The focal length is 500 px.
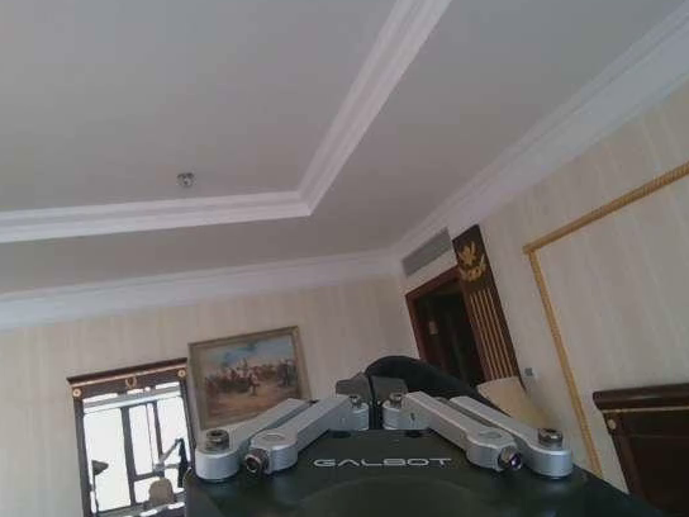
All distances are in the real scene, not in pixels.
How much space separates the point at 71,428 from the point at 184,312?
103.0cm

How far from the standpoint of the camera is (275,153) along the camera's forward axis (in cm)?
249.6

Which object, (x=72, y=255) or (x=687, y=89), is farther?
(x=72, y=255)

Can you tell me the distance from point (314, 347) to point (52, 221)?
79.31 inches

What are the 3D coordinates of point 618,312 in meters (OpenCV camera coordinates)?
(1.253, 0.247, 2.275)

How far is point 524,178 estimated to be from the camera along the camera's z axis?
273.5cm

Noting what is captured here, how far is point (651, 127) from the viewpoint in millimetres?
2052

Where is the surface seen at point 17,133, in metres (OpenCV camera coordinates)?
(-1.242, -0.473, 1.882)

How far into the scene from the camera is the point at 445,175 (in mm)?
2951

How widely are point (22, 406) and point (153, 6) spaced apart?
9.094 ft

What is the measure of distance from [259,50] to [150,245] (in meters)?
1.611

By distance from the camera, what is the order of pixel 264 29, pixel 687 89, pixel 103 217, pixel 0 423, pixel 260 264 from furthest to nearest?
pixel 260 264 > pixel 0 423 > pixel 103 217 > pixel 687 89 > pixel 264 29

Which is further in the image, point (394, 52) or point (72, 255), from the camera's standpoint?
point (72, 255)

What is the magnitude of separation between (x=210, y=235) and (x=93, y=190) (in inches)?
29.34

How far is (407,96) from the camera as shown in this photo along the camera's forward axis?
203.5cm

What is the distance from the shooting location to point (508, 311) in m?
2.986

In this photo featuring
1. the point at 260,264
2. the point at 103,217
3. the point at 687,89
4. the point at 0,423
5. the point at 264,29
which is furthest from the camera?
the point at 260,264

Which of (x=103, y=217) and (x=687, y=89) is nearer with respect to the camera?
(x=687, y=89)

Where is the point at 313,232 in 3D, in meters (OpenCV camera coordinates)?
(-0.213, -0.175, 3.420)

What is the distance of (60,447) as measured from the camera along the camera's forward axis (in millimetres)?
3100

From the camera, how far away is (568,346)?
8.452 ft

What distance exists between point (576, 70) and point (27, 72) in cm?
208.4

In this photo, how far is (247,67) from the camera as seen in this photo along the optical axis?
1831 mm
